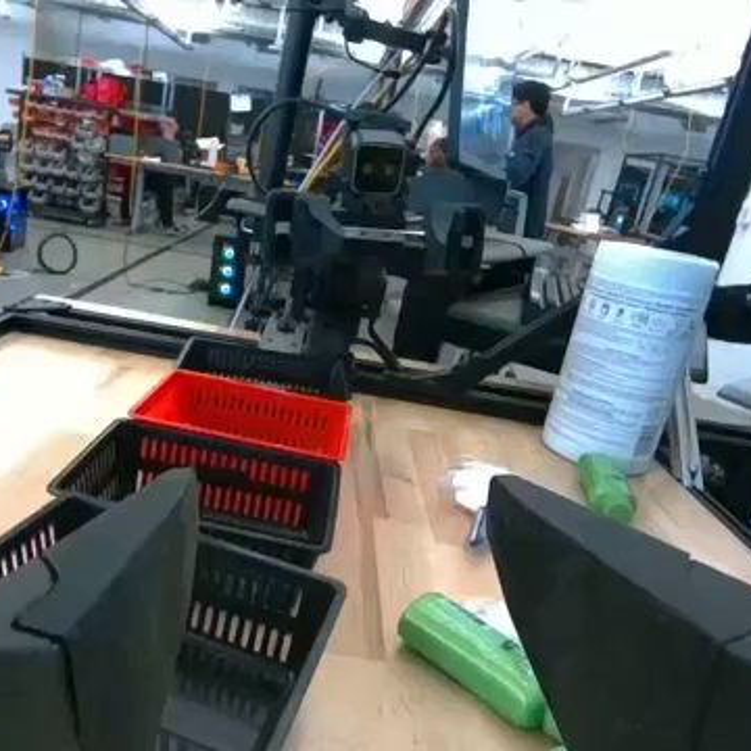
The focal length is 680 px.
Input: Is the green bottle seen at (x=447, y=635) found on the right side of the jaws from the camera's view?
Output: Yes.
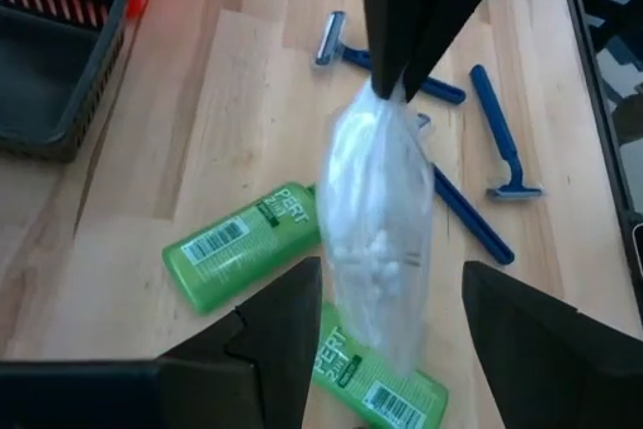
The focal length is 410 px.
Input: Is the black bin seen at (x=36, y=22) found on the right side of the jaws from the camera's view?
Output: No.
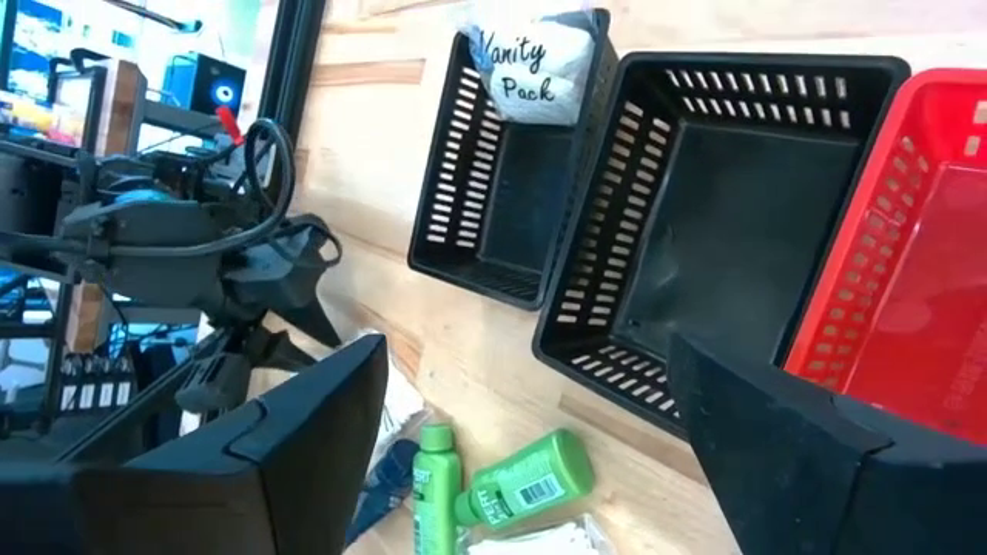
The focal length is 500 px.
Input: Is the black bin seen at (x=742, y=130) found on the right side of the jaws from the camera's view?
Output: Yes.
